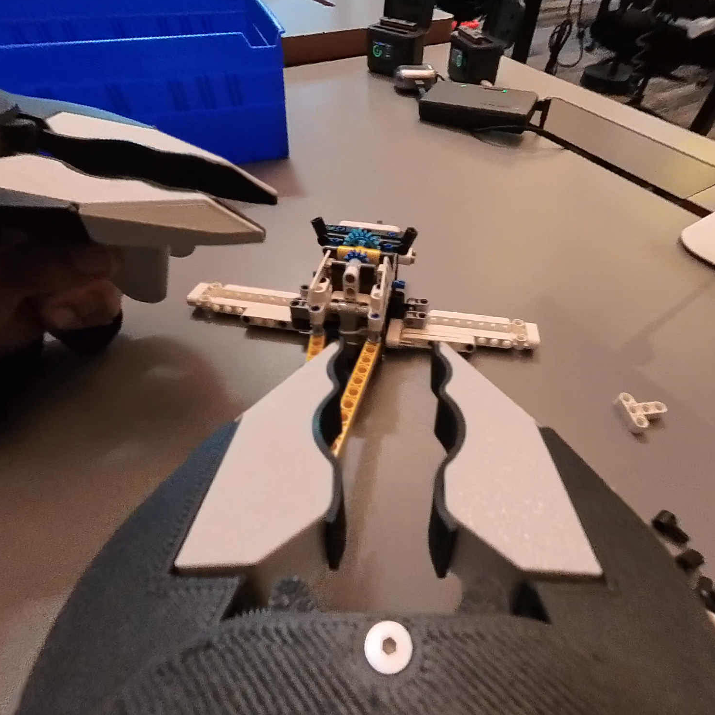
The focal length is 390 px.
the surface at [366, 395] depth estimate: 23 cm
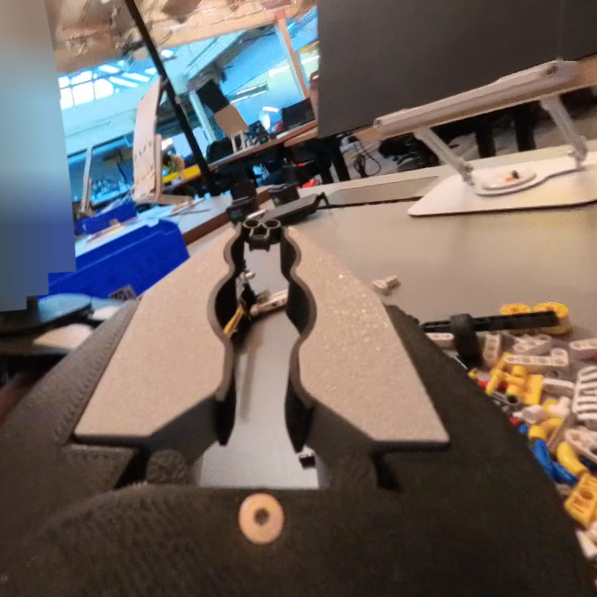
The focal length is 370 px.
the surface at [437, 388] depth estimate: 8 cm
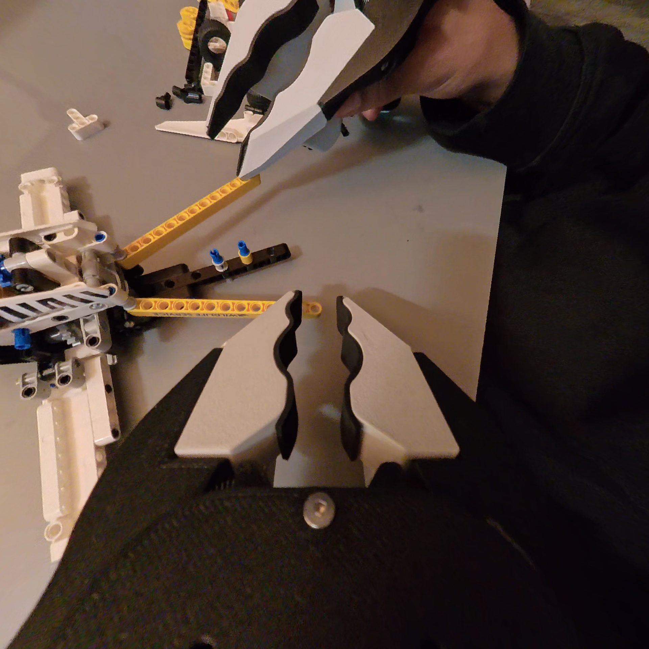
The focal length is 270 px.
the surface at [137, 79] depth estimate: 24 cm
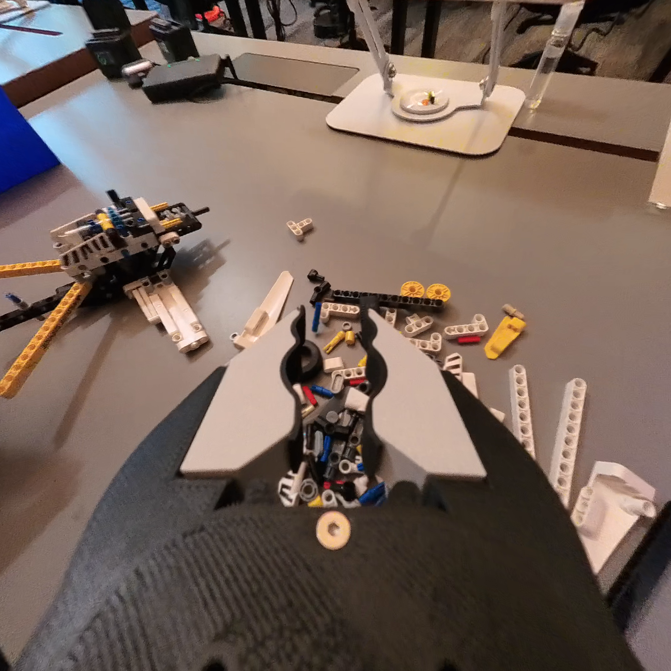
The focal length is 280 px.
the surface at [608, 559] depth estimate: 15 cm
